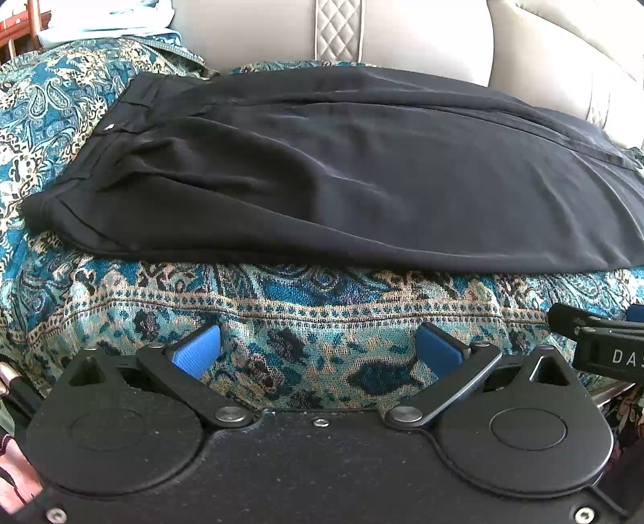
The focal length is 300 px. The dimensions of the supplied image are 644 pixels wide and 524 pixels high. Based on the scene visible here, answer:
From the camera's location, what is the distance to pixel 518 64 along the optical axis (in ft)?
1.44

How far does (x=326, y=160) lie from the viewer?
0.21m

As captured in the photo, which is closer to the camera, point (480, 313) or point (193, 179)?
point (480, 313)

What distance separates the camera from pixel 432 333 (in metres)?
0.12

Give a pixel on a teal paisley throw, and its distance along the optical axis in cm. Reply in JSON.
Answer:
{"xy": [305, 306], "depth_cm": 14.9}

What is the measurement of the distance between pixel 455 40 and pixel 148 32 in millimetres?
597

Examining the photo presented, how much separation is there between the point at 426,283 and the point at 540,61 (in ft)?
2.17

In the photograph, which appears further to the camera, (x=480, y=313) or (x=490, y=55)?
(x=490, y=55)

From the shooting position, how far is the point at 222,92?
275mm

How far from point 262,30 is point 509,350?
0.60m

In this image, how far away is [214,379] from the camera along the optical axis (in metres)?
0.14

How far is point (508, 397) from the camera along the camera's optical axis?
58 mm

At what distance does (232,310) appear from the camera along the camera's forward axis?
14.7cm

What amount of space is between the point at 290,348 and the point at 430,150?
0.18 meters

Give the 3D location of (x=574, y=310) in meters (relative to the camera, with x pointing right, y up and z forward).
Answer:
(0.144, -0.032, 0.123)

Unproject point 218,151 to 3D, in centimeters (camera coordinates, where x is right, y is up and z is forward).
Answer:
(-7.7, 7.7, 20.7)

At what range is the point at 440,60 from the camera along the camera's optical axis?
45.9 cm

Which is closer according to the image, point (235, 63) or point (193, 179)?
point (193, 179)
